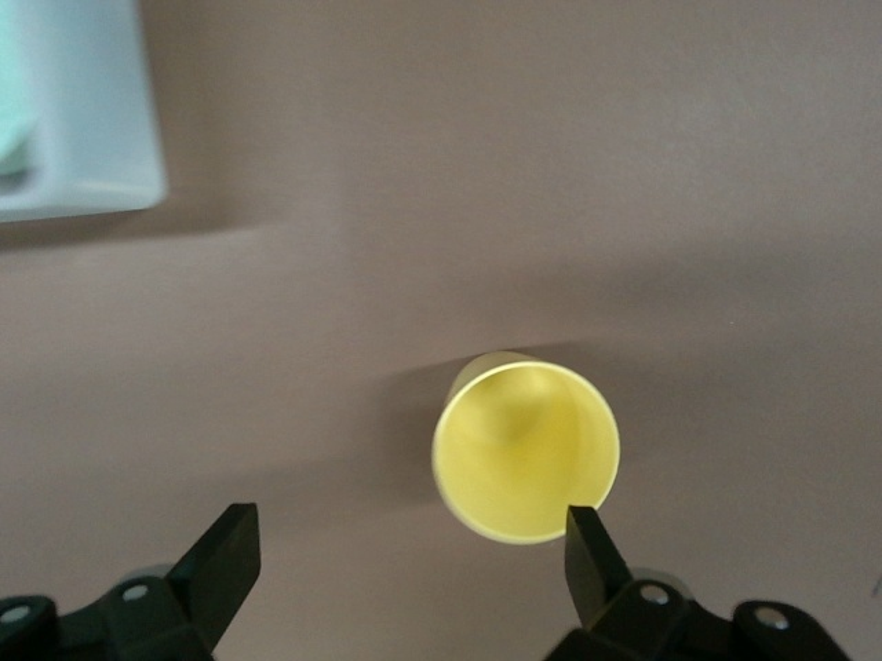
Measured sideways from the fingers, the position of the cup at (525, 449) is 53 mm to the right.
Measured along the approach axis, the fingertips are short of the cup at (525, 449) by 123 mm.
